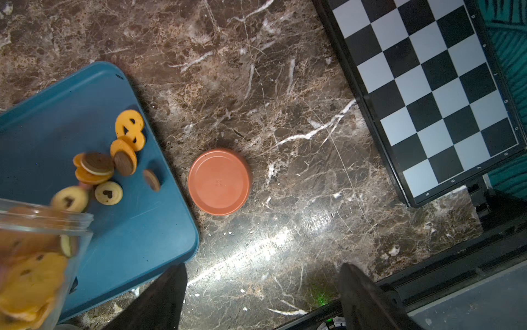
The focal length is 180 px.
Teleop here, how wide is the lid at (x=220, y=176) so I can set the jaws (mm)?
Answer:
Maybe 80mm.
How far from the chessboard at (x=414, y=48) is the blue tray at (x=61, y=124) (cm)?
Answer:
45.0cm
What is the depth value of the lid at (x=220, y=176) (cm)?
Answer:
Around 23.5cm.
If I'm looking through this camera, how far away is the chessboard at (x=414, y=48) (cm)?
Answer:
Maybe 20.8cm.
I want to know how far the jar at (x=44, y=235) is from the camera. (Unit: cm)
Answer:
It's 15.8cm away.
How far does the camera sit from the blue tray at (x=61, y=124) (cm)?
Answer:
About 24.8cm from the camera.
